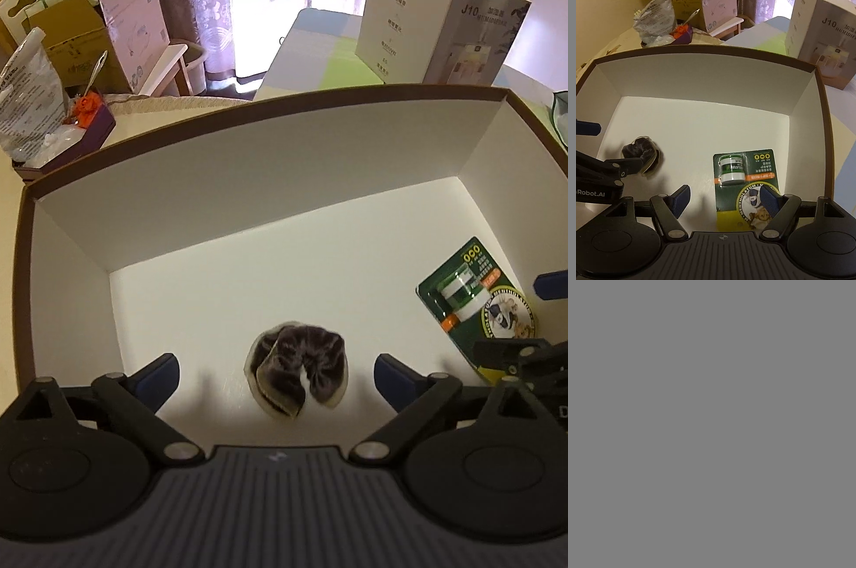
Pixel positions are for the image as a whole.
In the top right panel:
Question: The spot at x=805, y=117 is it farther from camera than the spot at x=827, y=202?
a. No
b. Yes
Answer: b

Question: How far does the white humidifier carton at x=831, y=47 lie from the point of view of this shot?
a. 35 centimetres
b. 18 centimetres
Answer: b

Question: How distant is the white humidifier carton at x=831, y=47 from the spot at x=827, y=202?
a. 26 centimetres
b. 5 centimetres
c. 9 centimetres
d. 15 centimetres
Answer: a

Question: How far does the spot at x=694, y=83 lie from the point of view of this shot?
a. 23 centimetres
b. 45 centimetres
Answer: a

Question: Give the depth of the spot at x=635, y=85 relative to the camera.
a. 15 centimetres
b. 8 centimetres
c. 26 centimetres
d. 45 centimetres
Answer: c

